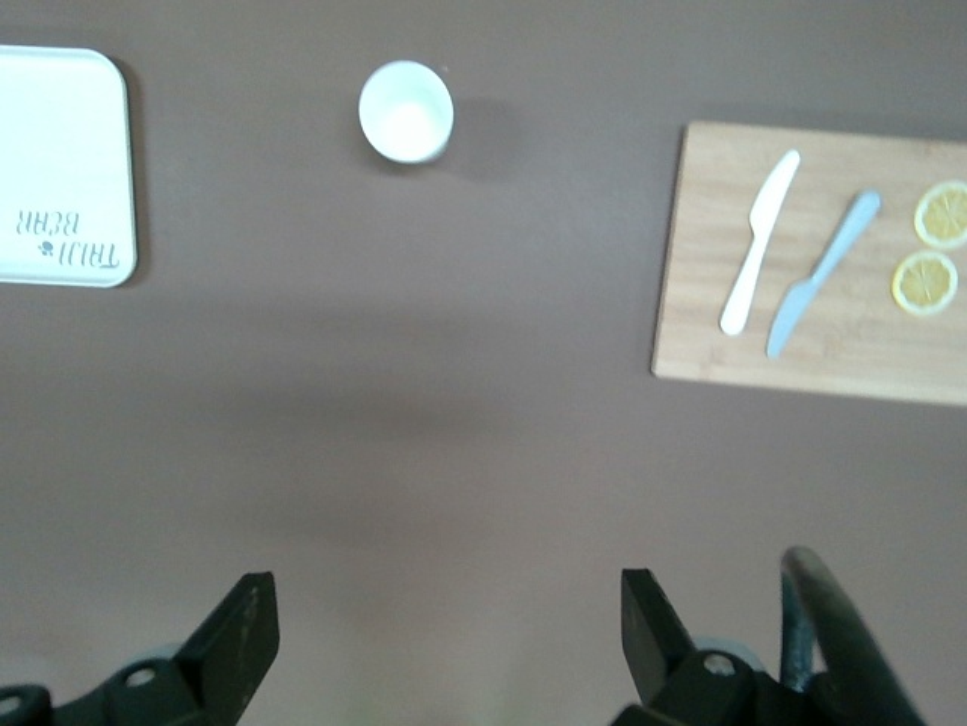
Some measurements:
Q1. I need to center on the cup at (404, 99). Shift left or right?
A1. left

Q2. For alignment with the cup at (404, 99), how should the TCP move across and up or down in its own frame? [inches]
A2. left 2.2 inches, up 9.7 inches

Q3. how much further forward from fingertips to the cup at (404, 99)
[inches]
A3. 14.4 inches

